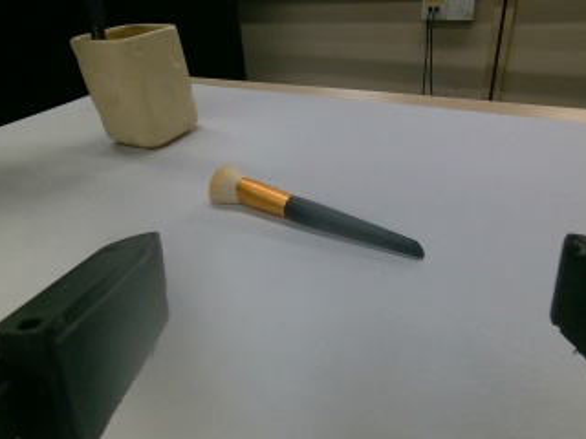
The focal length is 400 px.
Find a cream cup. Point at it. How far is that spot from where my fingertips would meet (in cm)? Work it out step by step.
Where the fingertips would meet: at (353, 242), depth ≈ 11.2 cm
Cream cup: at (136, 83), depth ≈ 37.4 cm
Forward = object depth − fingertip depth = 37.4 − 11.2 = 26.2 cm
Right of the fingertips ≈ -18.4 cm
Down from the fingertips ≈ -13.5 cm
Distance = √(forward² + right² + down²) = √(26.2² + (-18.4)² + (-13.5)²) = 34.7 cm
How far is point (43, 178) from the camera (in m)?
0.38
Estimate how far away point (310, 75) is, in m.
1.67
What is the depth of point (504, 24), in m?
1.30
